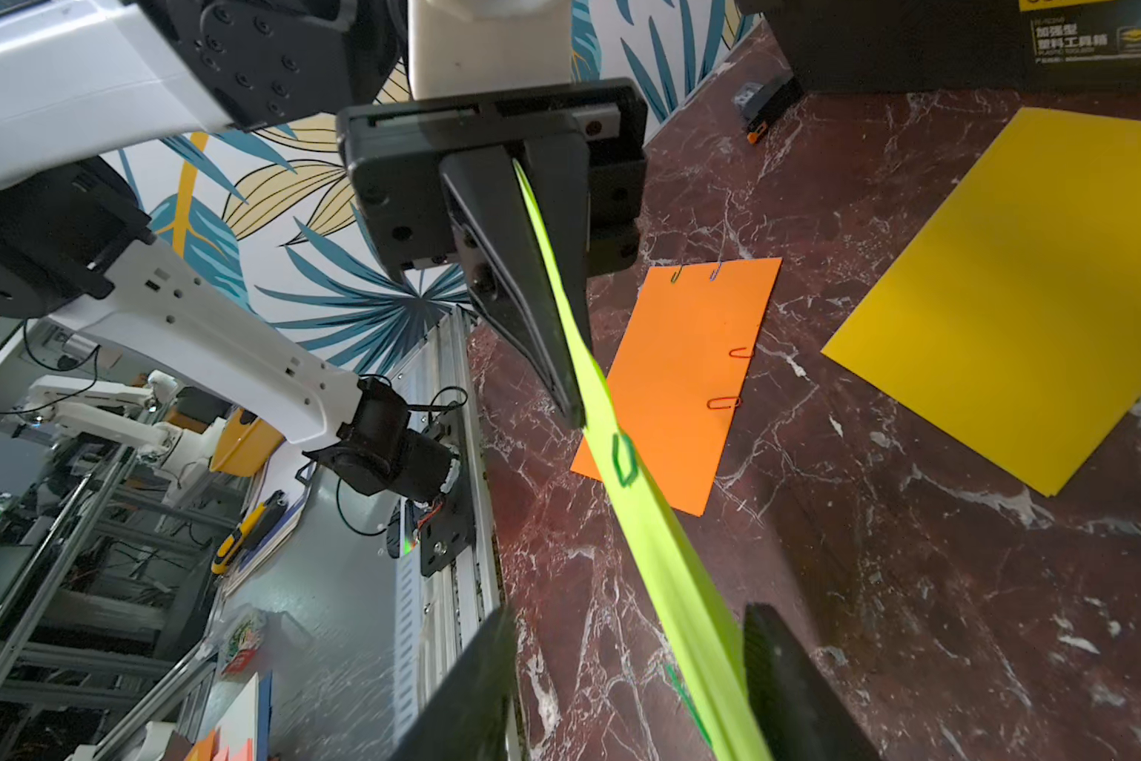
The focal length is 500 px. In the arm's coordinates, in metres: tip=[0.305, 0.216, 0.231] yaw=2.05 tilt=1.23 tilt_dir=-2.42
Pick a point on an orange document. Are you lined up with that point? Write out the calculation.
Orange document: at (691, 335)
Spot straight below the gripper: (888, 728)
Gap right in the picture ≈ -0.085 m
Gap up in the picture ≈ 0.268 m
Picture right, in the arm's axes = (cos(yaw), sin(yaw)) = (cos(2.05), sin(2.05)) = (-0.461, 0.887)
Picture up, in the arm's axes = (-sin(yaw), cos(yaw)) = (-0.887, -0.461)
Move = gap right × picture right + gap up × picture up = -0.085 × (-0.461, 0.887) + 0.268 × (-0.887, -0.461) = (-0.199, -0.199) m
New position = tip + move = (0.305, 0.216) + (-0.199, -0.199) = (0.106, 0.017) m
Distance to move = √((-0.199)² + (-0.199)²) = 0.281 m
Lined up (within 0.02 m)? 0.281 ≥ 0.02, so no
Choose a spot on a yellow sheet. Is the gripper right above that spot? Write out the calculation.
Yellow sheet: at (1106, 224)
Spot straight below the gripper: (888, 728)
Gap right in the picture ≈ 0.183 m
Gap up in the picture ≈ 0.211 m
Picture right, in the arm's axes = (cos(yaw), sin(yaw)) = (cos(2.05), sin(2.05)) = (-0.461, 0.887)
Picture up, in the arm's axes = (-sin(yaw), cos(yaw)) = (-0.887, -0.461)
Move = gap right × picture right + gap up × picture up = 0.183 × (-0.461, 0.887) + 0.211 × (-0.887, -0.461) = (-0.272, 0.065) m
New position = tip + move = (0.305, 0.216) + (-0.272, 0.065) = (0.033, 0.281) m
Distance to move = √((-0.272)² + 0.065²) = 0.280 m
Lined up (within 0.02 m)? 0.280 ≥ 0.02, so no
